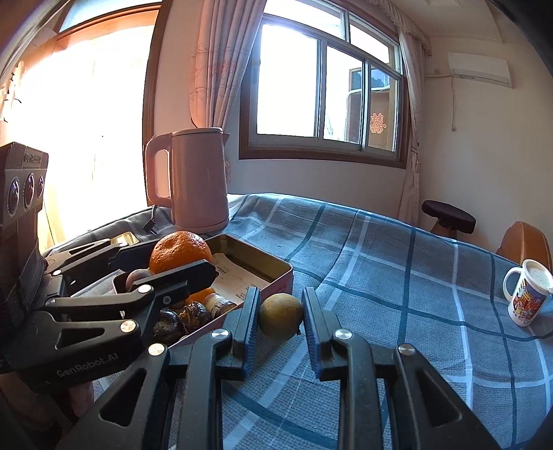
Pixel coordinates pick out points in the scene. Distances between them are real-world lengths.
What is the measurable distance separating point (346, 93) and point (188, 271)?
189.6 centimetres

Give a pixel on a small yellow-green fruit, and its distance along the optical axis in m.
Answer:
[281,315], 0.101 m

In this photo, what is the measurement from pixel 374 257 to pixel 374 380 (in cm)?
34.4

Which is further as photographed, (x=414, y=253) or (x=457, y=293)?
(x=414, y=253)

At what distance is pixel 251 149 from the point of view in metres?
1.167

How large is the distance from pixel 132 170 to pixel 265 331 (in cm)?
122.4

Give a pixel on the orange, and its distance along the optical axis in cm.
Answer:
[180,250], 12.5 cm

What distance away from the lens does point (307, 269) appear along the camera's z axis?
33.5 cm

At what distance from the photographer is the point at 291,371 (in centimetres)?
17.6

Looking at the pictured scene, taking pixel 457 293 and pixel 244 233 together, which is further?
pixel 244 233

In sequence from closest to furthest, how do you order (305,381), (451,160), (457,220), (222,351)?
(222,351) < (305,381) < (457,220) < (451,160)

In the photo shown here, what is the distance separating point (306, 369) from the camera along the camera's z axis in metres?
0.179

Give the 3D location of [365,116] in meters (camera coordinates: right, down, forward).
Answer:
(0.757, -1.076, 1.532)

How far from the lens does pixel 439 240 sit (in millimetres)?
341

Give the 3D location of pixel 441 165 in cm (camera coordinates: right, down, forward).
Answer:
(182.7, -81.7, 175.8)

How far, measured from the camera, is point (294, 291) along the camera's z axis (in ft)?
0.949

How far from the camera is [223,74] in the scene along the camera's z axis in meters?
0.800

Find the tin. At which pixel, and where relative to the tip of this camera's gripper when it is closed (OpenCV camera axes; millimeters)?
(272, 266), offset (-10, 2, 163)

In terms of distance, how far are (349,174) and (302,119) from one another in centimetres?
59.1

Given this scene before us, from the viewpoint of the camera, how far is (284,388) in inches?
6.25
